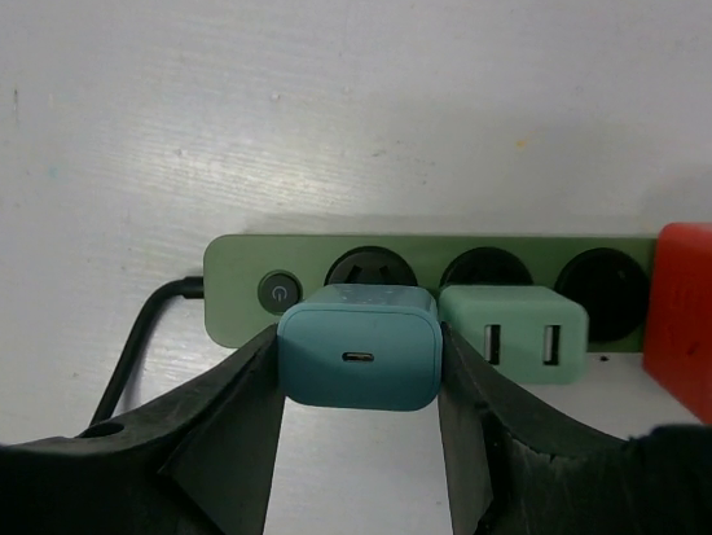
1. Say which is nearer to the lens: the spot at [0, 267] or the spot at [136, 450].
The nearer one is the spot at [136, 450].
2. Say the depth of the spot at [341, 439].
The depth is 22.9 centimetres.
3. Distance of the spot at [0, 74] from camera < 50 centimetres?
yes
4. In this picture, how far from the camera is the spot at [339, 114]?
The camera is 21.9 centimetres from the spot at [339, 114].
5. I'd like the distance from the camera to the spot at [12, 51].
Estimated at 22.6 centimetres.
